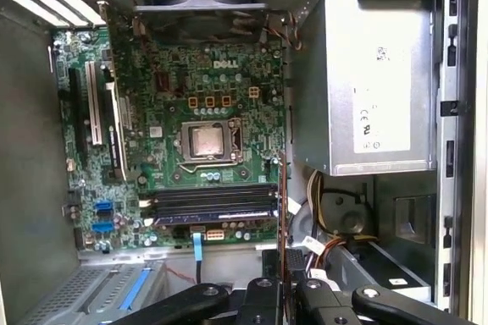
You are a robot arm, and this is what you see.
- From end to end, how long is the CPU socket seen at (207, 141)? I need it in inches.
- 3 inches
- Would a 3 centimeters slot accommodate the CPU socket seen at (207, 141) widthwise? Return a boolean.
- False
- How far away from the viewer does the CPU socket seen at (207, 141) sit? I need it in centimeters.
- 37 centimeters
